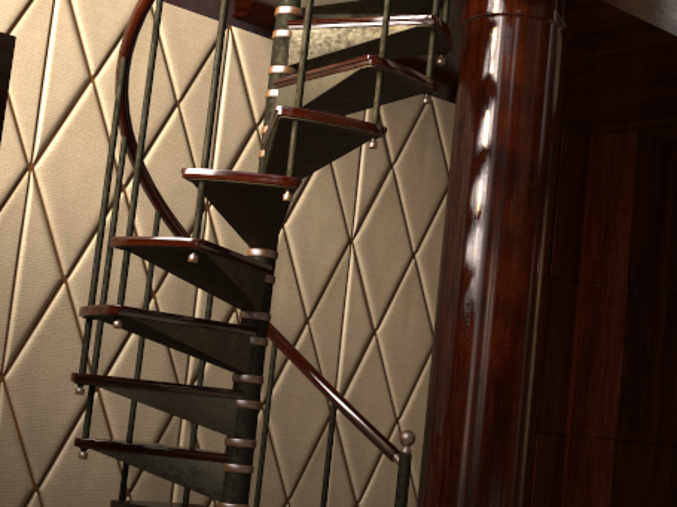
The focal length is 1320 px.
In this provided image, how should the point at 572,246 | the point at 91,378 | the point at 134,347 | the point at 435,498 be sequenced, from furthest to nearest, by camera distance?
the point at 572,246 → the point at 134,347 → the point at 435,498 → the point at 91,378

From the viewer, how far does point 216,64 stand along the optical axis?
10.4ft

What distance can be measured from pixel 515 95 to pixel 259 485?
135cm

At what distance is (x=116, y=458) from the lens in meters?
3.52

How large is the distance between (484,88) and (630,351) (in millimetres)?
1770

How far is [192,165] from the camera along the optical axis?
4065 millimetres

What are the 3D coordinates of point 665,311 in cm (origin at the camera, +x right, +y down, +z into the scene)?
(132, 23, 526)

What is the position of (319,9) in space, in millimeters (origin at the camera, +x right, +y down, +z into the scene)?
(-53, -674, 3645)

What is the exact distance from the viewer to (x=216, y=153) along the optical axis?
162 inches

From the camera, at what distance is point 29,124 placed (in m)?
3.71

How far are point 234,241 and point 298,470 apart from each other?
2.57 feet

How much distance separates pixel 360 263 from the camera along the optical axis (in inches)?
178

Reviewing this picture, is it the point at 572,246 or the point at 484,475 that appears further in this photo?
the point at 572,246

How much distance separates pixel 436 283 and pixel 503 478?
4.23 ft

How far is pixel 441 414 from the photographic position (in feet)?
11.9

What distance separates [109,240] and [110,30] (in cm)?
67

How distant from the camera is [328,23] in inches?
139

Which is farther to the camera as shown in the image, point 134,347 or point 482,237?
point 134,347

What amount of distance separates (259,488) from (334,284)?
32.9 inches

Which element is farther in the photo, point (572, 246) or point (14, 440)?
point (572, 246)

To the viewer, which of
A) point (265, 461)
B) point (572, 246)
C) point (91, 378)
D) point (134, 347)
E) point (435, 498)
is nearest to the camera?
point (91, 378)

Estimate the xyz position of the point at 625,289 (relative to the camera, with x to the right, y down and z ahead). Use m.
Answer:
(1.12, 0.14, 5.10)

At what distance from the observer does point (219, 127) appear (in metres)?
4.14
